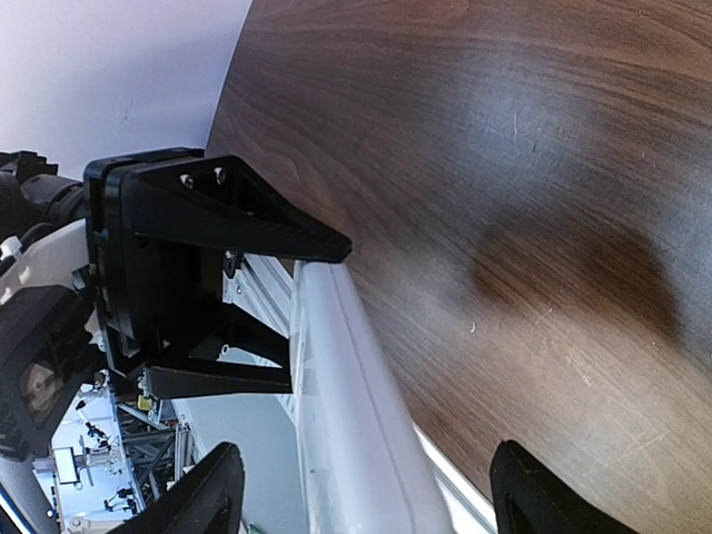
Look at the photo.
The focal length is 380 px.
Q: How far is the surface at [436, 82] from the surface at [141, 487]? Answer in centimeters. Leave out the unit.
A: 374.3
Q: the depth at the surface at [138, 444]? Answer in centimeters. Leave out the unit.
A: 292.5
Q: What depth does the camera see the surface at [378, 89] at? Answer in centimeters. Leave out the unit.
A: 27.3
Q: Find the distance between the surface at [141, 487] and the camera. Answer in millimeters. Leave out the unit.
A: 2571
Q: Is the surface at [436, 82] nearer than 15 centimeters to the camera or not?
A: Nope.
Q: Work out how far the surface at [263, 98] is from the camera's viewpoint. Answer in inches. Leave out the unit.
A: 16.7
